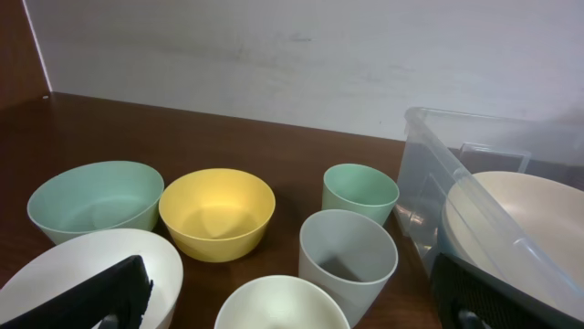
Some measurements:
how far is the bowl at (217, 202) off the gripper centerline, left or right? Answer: left by 9.4cm
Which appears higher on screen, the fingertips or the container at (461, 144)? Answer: the container at (461, 144)
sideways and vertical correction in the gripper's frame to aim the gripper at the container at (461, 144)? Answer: right by 22.1cm and down by 7.4cm
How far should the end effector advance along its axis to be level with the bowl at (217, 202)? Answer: 24.0cm
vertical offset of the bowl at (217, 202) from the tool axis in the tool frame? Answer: down by 13.2cm
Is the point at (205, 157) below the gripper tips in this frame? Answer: no
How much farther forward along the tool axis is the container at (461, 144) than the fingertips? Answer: 28.9cm
